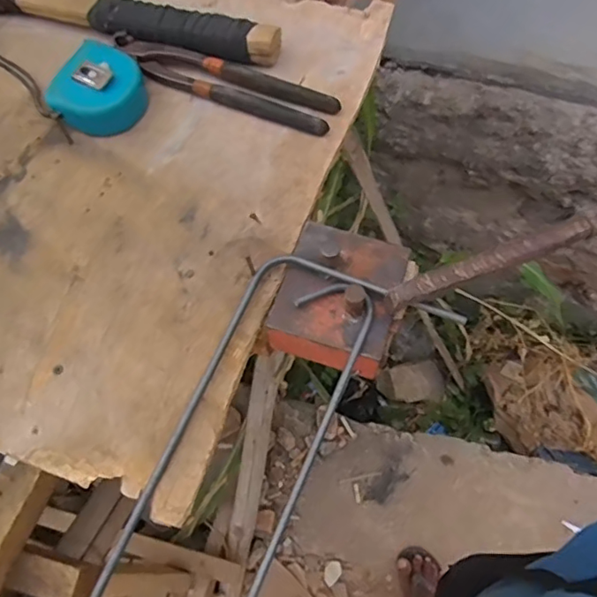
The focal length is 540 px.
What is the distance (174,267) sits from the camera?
0.443 m

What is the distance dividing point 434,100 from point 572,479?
3.140 ft

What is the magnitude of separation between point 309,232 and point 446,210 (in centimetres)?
122.6

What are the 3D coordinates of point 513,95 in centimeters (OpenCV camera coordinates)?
(49.4, -46.6, 124.9)

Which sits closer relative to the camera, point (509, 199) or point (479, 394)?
point (509, 199)

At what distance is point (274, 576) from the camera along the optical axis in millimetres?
1230

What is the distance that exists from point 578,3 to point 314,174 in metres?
0.904

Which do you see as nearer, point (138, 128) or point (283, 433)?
point (138, 128)

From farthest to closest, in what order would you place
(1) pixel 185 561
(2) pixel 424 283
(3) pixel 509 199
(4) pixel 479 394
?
(4) pixel 479 394, (3) pixel 509 199, (1) pixel 185 561, (2) pixel 424 283

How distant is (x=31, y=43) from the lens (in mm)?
542

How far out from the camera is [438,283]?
1.201ft

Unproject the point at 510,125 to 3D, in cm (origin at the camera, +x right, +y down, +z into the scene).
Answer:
(49.8, -40.5, 127.4)

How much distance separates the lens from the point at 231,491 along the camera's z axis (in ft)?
3.864

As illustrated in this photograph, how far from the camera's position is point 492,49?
1.176 meters

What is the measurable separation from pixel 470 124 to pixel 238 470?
3.163 feet

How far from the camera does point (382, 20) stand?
1.700 ft

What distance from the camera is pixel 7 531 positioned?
0.432 metres

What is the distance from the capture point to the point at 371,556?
4.055 ft

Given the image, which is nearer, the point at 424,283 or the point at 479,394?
the point at 424,283

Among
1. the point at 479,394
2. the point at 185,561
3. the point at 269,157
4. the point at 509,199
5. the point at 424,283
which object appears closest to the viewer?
the point at 424,283

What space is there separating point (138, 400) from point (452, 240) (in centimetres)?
139.6

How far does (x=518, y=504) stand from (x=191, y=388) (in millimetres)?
1128

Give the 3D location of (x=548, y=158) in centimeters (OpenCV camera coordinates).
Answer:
(60.1, -33.6, 130.5)
